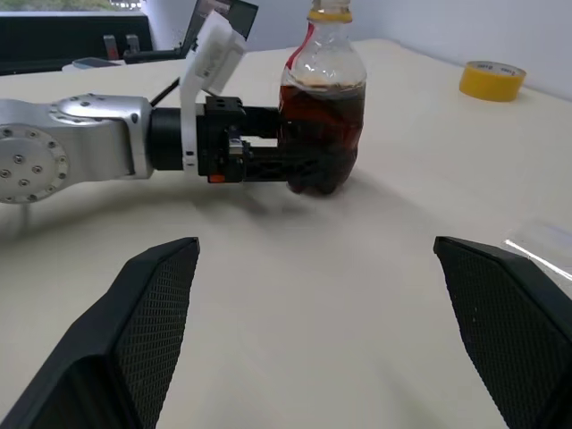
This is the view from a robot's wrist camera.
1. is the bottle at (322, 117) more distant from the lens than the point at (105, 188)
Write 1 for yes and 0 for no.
0
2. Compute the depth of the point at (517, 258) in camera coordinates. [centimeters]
7.6 cm
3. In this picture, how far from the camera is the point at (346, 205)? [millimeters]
311 mm
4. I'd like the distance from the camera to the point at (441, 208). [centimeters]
31.2 cm
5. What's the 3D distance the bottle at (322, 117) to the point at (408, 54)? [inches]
23.1 in
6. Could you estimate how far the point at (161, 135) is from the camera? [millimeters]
254 mm
